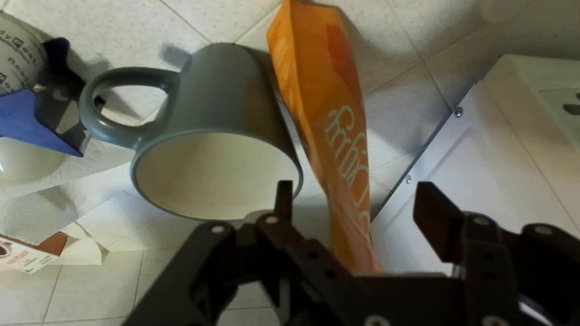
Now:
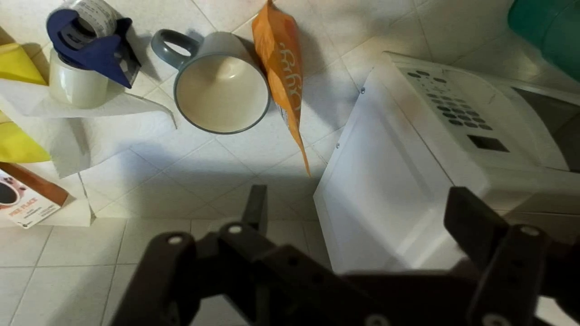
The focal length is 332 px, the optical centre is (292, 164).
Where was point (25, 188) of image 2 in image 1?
[10, 243]
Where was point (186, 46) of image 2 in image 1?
[156, 83]
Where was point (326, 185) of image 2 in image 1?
[392, 223]
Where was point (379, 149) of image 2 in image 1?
hidden
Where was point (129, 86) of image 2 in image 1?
[79, 154]
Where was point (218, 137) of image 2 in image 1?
hidden
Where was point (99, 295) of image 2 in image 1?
out of view
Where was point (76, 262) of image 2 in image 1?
[87, 315]
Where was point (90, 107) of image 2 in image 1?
[37, 177]
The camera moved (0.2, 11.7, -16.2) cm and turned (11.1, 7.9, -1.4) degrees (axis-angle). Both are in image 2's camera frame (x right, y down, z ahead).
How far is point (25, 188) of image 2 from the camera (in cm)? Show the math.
In image 1: (10, 243)
Lens distortion: small
Without the rotation = (10, 243) rotated by (-11.1, -7.9, 1.4) degrees = (-110, 324)
Parallax in y = 324 - 188 = 136 px
Pixels from centre = 324 - 164 = 160 px
Depth = (focal length × move down - pixels from centre × move ahead) / parallax = (332 × 11.7 - 160 × (-16.2)) / 136 = (3884.4 - (-2592)) / 136 = 6476.4 / 136 = 47.6 cm
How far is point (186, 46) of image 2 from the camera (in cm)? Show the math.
In image 1: (156, 83)
Lens distortion: small
Without the rotation = (156, 83) rotated by (-11.1, -7.9, 1.4) degrees = (105, 142)
Parallax in y = 142 - 46 = 96 px
Pixels from centre = 142 - 164 = -22 px
Depth = (focal length × move down - pixels from centre × move ahead) / parallax = (332 × 11.7 - (-22) × (-16.2)) / 96 = (3884.4 - 356.4) / 96 = 3528 / 96 = 36.8 cm
